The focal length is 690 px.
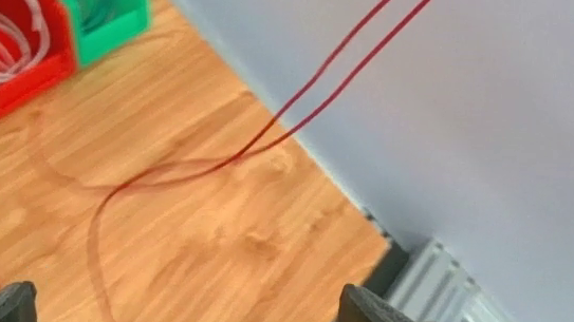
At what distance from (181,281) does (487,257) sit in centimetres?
40.9

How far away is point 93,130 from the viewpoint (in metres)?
0.69

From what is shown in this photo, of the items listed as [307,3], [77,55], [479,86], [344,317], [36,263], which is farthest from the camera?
[307,3]

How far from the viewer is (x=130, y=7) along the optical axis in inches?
29.68

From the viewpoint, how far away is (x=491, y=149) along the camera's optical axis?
0.81 m

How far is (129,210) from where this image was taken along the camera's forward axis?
67.3 cm

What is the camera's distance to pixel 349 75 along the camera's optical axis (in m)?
0.85

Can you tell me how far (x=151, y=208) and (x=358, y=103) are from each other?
0.30 meters

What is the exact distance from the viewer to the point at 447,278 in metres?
0.89

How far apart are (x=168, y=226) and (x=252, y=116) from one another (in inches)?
8.02

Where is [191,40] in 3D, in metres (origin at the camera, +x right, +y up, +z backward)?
(-0.118, 0.146, -0.844)

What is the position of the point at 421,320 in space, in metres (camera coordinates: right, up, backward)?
(0.156, -0.190, -0.829)

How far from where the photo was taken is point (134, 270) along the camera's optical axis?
0.64 meters

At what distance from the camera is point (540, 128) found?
76.5 cm

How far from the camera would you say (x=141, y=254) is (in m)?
0.66

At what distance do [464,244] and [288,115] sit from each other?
27.4 cm

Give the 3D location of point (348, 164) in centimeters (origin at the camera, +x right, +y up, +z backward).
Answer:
(7.6, -0.5, -91.9)

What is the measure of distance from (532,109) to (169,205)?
15.34 inches

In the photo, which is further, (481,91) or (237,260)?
(481,91)

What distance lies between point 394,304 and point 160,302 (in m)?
0.30

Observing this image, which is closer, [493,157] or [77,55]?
[77,55]

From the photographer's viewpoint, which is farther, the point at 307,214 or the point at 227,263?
the point at 307,214

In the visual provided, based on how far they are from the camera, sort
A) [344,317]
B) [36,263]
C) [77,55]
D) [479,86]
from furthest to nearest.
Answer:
[479,86]
[77,55]
[36,263]
[344,317]
